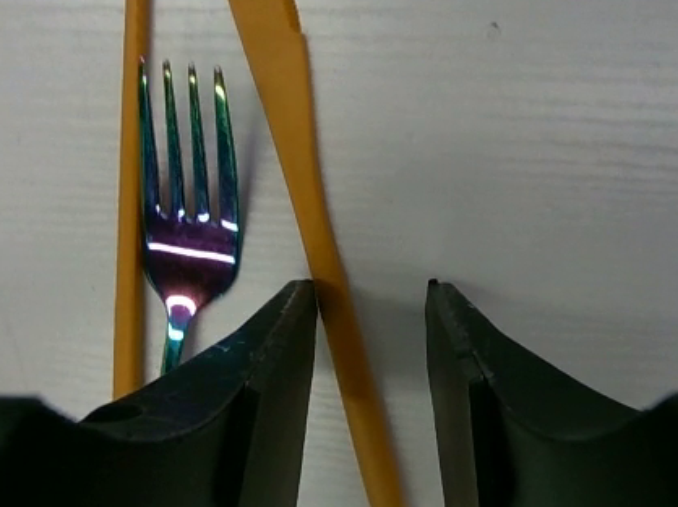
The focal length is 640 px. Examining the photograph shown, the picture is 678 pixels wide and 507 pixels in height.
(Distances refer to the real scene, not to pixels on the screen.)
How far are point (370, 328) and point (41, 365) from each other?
3.35 inches

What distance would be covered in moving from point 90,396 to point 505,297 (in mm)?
107

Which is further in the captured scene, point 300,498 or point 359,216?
point 300,498

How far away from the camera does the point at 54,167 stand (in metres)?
0.154

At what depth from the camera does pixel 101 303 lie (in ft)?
0.530

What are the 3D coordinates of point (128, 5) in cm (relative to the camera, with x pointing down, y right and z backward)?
(-5.6, -4.7, -14.1)

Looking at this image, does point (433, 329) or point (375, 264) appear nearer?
point (433, 329)

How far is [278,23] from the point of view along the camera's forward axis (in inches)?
5.46

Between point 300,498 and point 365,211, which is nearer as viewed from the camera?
point 365,211

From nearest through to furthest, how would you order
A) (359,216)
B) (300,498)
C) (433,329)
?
(433,329), (359,216), (300,498)

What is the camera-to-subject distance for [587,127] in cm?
13.7

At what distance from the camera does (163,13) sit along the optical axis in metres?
0.142

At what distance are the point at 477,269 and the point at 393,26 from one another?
0.191ft

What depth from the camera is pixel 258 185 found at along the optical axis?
14.9cm

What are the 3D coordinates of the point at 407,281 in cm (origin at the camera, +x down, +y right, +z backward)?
(0.6, 1.6, -15.0)

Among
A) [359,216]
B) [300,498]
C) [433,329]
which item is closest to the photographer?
[433,329]

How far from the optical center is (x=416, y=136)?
142mm

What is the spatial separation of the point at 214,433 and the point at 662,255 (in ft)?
0.378

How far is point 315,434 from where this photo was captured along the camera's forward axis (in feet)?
0.536

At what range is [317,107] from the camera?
143 mm

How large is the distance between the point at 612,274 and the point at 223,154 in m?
0.093

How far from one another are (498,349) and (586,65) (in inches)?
2.80

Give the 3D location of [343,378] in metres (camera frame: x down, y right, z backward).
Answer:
(0.030, 0.001, -0.158)
